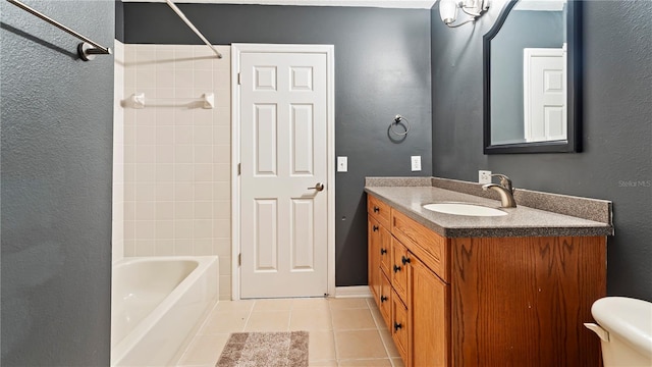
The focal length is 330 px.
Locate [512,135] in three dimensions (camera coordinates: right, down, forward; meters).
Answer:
(0.95, -0.25, 1.70)

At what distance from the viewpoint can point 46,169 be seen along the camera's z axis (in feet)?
2.55

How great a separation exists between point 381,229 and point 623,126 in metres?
1.33

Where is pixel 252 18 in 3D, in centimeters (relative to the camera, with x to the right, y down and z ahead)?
(-59, -132, 269)

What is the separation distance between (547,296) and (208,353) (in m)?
1.73

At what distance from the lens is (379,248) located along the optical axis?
225 cm

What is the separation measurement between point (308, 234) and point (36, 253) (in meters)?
2.07

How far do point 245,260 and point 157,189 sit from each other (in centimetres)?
90

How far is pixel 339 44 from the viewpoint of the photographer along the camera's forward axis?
273 cm

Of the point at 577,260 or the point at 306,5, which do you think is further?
the point at 306,5

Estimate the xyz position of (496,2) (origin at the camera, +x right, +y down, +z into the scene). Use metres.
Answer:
(0.94, -0.99, 1.84)

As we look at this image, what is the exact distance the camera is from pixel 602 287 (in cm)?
109

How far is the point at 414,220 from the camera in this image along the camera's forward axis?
55.6 inches

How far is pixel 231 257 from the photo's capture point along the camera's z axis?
8.81 feet

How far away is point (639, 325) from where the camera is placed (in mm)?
790

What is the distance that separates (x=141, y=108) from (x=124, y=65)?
1.19 ft

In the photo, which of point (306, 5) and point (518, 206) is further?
point (306, 5)

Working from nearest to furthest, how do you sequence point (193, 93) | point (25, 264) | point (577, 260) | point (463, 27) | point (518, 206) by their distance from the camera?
point (25, 264) → point (577, 260) → point (518, 206) → point (463, 27) → point (193, 93)

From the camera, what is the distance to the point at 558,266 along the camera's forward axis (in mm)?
1073

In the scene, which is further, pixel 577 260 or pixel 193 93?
pixel 193 93

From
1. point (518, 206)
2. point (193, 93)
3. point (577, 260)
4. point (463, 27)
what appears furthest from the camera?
point (193, 93)

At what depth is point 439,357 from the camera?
1.14 m

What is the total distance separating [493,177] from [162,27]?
2.67 metres
